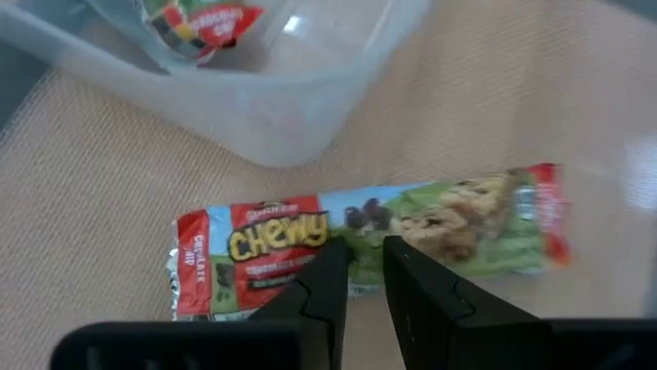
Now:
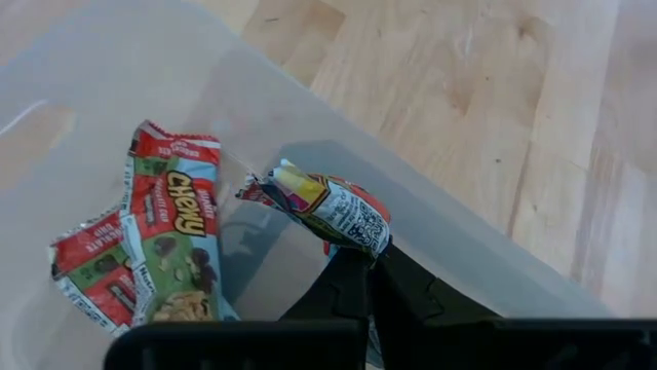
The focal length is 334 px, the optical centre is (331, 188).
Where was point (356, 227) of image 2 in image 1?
moved
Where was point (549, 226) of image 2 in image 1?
out of view
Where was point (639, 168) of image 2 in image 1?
out of view
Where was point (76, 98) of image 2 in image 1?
out of view
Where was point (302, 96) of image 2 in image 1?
out of view
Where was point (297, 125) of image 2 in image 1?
out of view
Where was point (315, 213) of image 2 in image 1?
moved
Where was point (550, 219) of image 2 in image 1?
out of view
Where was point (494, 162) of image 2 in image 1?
out of view
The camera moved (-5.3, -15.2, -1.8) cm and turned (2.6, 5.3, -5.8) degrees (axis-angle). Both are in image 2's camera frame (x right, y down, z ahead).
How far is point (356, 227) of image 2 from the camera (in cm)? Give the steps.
Match in image 1: it moved, so can't triangulate
Depth by eye: about 9.5 cm
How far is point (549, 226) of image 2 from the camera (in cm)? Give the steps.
Match in image 1: out of view, so can't triangulate
Depth by eye: about 20.4 cm
